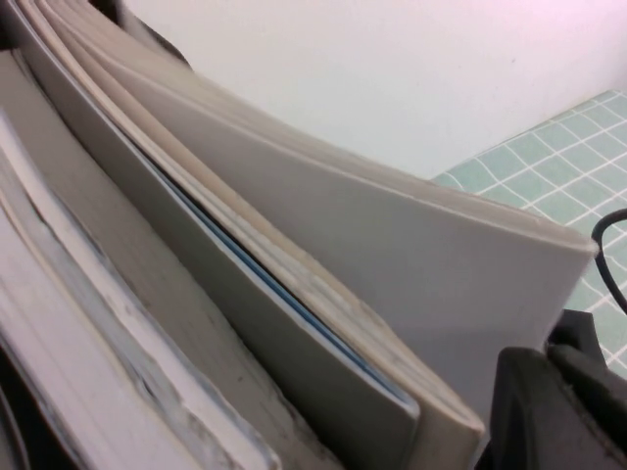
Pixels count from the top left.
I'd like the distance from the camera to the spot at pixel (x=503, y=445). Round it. In camera coordinates, the spot at pixel (x=503, y=445) has a depth of 0.11 m.
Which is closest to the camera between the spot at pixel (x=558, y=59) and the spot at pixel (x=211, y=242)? Between the spot at pixel (x=211, y=242) and the spot at pixel (x=558, y=59), the nearer to the camera turns out to be the spot at pixel (x=211, y=242).
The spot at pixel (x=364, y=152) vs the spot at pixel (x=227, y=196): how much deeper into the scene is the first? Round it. Compared with the spot at pixel (x=227, y=196), the spot at pixel (x=364, y=152) is farther from the lens by 0.40 m.
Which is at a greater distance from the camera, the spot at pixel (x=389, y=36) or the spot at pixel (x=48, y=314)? Out of the spot at pixel (x=389, y=36) and the spot at pixel (x=48, y=314), the one further from the camera is the spot at pixel (x=389, y=36).
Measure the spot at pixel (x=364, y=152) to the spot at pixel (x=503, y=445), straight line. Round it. distance from the spot at pixel (x=364, y=152) to the spot at pixel (x=503, y=445) is roughly 0.43 m
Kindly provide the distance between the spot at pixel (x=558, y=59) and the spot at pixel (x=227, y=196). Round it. A string stretched from the spot at pixel (x=558, y=59) to the spot at pixel (x=227, y=196) would measure 0.60 m.
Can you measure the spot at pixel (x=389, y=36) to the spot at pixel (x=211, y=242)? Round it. Between the spot at pixel (x=389, y=36) and the spot at pixel (x=211, y=242), the distance is 0.39 m.
